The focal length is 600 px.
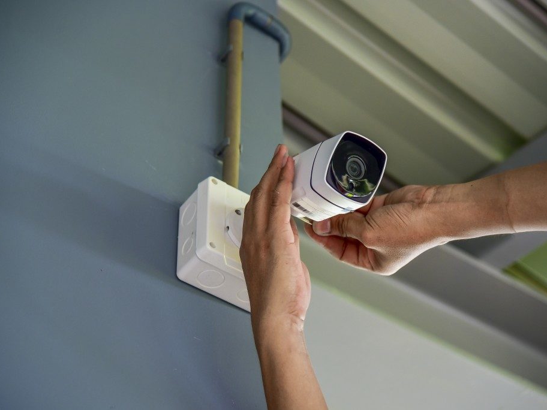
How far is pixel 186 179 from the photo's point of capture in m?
1.06

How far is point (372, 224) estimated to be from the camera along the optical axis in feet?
3.32

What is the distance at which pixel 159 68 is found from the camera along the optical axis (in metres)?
1.18

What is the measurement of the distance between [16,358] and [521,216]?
28.9 inches

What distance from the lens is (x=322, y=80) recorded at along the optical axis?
6.32 feet

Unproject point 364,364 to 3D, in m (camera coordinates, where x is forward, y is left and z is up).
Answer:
(1.24, -0.19, -0.33)

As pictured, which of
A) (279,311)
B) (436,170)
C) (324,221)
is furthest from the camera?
(436,170)

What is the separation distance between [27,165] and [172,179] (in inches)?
9.6

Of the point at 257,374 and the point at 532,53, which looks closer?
the point at 257,374

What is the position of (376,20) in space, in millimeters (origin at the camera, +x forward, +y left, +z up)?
(1797, -313, 559)

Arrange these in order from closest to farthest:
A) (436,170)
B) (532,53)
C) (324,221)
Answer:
(324,221), (532,53), (436,170)

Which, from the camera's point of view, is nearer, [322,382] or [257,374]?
[257,374]

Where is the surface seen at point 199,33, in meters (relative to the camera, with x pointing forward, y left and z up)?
(1.34, 0.17, 0.38)

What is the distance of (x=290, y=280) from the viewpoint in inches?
31.9

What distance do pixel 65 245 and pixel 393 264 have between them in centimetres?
55

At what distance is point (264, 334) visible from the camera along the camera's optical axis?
782 mm

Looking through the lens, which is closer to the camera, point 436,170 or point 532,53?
point 532,53

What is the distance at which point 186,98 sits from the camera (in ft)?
3.90

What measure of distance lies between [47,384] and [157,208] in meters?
0.35

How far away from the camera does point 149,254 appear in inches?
36.0

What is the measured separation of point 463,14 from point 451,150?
0.51 meters

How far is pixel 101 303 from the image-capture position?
0.82 metres

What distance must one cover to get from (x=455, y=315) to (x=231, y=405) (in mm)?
1177
